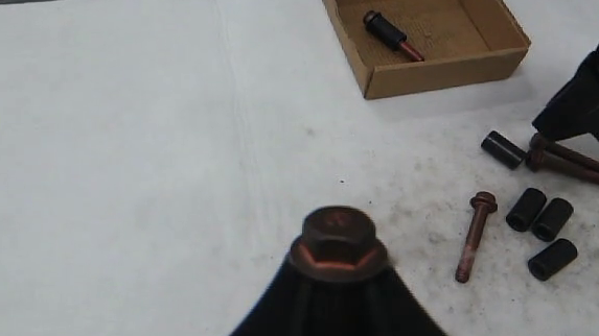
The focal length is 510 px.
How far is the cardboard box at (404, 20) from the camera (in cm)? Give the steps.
Actual size ≈ 16.9 cm
Endpoints: (337, 31), (503, 6)
Size in the image = √((503 − 337)² + (31 − 6)²) = 168 px
Distance = focal length × actual size ÷ size in the image = 510 × 16.9 ÷ 168 = 51.3 cm
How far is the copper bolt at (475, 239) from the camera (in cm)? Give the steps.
Actual size ≈ 7.2 cm
Endpoints: (467, 281), (486, 192)
Size in the image = √((486 − 467)² + (281 − 192)²) = 91 px
Distance = focal length × actual size ÷ size in the image = 510 × 7.2 ÷ 91 = 40.4 cm
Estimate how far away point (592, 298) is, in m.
0.377
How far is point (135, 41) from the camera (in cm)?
47.2
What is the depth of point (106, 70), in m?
0.447
